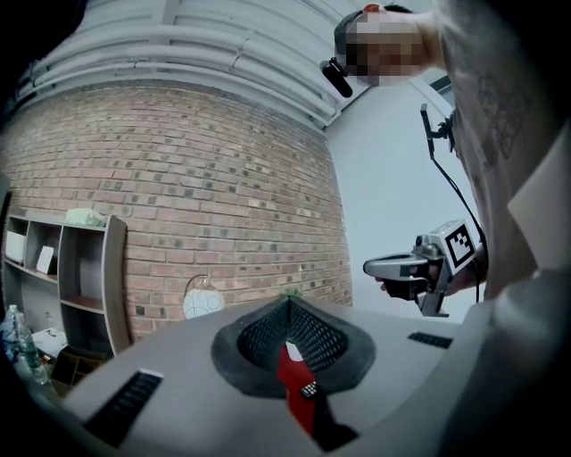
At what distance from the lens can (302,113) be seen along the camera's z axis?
1.290m

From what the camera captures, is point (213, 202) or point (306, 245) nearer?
point (213, 202)

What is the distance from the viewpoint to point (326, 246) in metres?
0.941

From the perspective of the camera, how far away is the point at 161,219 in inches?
18.23

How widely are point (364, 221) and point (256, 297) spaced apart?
97.2 centimetres

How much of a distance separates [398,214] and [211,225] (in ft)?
3.878

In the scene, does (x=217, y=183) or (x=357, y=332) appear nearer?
(x=357, y=332)

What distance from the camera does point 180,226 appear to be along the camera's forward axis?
506mm

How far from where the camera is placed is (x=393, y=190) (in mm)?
827

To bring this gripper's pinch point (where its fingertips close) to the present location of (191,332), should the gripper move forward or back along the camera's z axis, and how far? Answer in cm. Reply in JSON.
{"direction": "back", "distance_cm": 5.8}

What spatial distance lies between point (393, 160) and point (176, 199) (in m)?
1.453

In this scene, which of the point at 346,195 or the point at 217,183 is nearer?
the point at 217,183

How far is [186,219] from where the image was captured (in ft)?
1.721

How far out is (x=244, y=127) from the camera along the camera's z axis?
2.658 feet

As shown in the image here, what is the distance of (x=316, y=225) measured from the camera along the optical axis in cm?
93.7

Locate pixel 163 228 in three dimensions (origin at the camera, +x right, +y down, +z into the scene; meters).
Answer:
(-0.524, 0.001, 0.464)

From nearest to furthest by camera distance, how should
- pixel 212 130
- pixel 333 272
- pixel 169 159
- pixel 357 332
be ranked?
pixel 357 332
pixel 169 159
pixel 212 130
pixel 333 272

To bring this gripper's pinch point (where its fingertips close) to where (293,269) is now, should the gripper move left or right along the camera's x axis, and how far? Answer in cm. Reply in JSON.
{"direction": "right", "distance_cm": 3.8}

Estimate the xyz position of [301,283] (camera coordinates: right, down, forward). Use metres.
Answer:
(0.095, 0.326, 0.763)

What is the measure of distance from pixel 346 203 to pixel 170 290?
1358 mm

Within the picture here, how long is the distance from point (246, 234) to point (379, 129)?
1.419 metres

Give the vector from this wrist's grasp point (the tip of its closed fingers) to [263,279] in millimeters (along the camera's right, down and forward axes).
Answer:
(-117, 207, 543)

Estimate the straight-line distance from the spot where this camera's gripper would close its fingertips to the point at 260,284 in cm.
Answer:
58.9

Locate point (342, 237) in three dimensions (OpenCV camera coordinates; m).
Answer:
(0.477, 0.077, 1.070)

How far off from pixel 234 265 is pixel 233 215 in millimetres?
246

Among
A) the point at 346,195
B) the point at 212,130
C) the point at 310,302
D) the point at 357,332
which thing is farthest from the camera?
the point at 346,195

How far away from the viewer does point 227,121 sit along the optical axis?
0.748m
